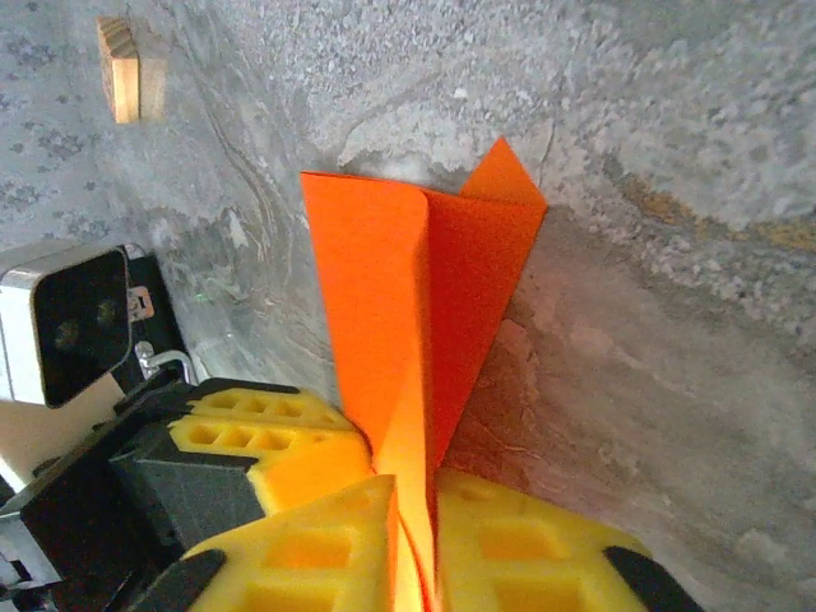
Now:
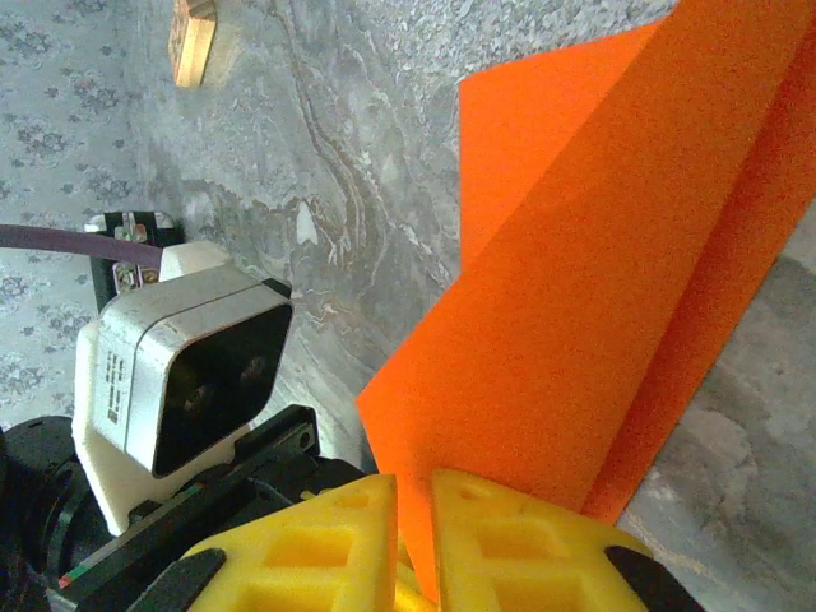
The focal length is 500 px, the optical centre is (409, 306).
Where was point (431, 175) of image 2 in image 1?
[306, 167]
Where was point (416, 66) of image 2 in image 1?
[277, 75]
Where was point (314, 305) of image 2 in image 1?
[257, 302]
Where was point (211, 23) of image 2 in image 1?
[133, 60]
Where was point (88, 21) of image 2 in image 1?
[40, 73]
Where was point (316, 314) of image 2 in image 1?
[261, 309]
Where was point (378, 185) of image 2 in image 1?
[275, 184]
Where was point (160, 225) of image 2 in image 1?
[131, 256]
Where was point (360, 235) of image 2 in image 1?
[273, 231]
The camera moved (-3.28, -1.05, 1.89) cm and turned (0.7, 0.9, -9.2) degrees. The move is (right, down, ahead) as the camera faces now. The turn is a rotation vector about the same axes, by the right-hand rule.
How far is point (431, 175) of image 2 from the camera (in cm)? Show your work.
Match in image 1: (306, 167)
Lens distortion: small
Without the rotation = (306, 167) rotated by (-0.7, -0.9, 9.2) degrees = (321, 158)
Disparity in x = 321 − 431 = -110 px
Pixels from centre = 321 − 409 = -88 px
Depth = (focal length × move right − pixels from centre × move ahead) / disparity = (500 × (-3.28) − (-88) × 1.89) / (-110) = (-1640 − (-166.32)) / (-110) = -1473.68 / (-110) = 13.4 cm
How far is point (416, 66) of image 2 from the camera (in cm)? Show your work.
Match in image 1: (277, 75)
Lens distortion: small
Without the rotation = (277, 75) rotated by (-0.7, -0.9, 9.2) degrees = (308, 63)
Disparity in x = 308 − 416 = -108 px
Pixels from centre = 308 − 409 = -101 px
Depth = (focal length × move right − pixels from centre × move ahead) / disparity = (500 × (-3.28) − (-101) × 1.89) / (-108) = (-1640 − (-190.89)) / (-108) = -1449.11 / (-108) = 13.4 cm
